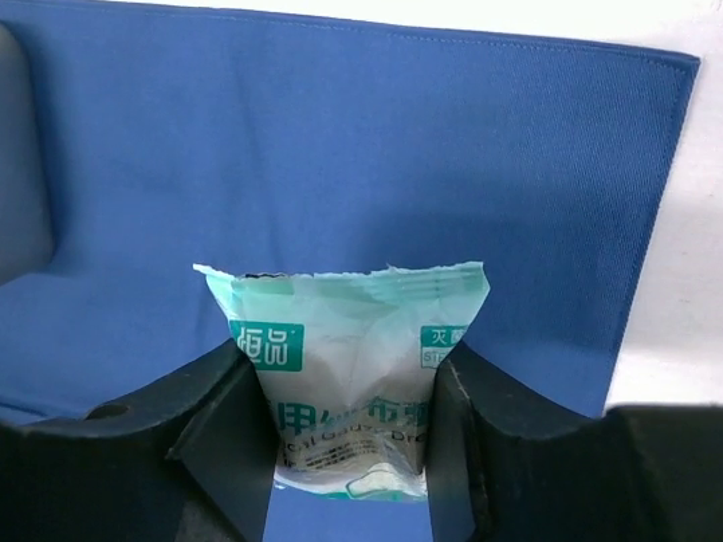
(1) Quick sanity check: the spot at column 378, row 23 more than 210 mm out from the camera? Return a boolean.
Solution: false
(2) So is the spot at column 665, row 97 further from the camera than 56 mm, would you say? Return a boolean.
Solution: true
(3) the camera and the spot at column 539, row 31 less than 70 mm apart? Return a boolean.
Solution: false
